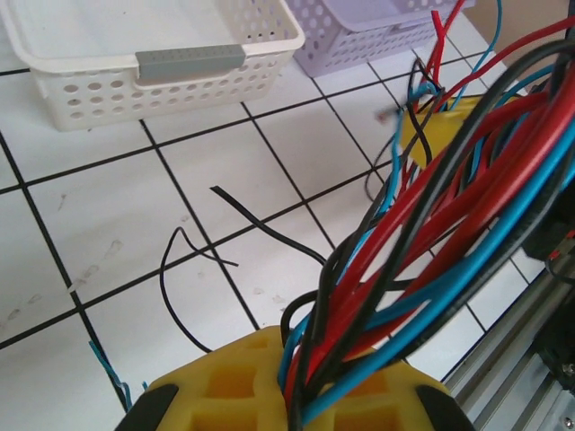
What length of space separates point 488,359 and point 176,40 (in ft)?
1.434

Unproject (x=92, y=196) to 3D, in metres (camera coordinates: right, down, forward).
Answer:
(-0.146, -0.016, 0.268)

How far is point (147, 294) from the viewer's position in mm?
255

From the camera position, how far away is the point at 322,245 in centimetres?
32.3

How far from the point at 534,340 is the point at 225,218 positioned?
34.3 centimetres

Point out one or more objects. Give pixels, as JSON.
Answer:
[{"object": "cables", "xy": [431, 206]}, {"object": "loose black cable", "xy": [164, 292]}]

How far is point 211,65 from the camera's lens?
26.0 centimetres

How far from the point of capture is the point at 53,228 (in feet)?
0.818

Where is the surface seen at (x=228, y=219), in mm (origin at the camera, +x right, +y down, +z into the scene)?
(-48, 2, 300)

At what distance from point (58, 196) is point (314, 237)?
0.674ft

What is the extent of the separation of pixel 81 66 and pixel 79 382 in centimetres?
19.5

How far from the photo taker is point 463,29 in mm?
586

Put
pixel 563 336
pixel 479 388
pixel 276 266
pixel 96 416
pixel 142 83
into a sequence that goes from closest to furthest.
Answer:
1. pixel 96 416
2. pixel 142 83
3. pixel 276 266
4. pixel 479 388
5. pixel 563 336

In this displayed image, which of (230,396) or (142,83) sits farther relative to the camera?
(142,83)

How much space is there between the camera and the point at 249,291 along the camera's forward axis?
11.11 inches

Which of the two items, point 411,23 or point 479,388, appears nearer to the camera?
point 479,388

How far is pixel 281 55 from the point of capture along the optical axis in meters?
0.306

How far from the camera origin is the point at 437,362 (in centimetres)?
31.7
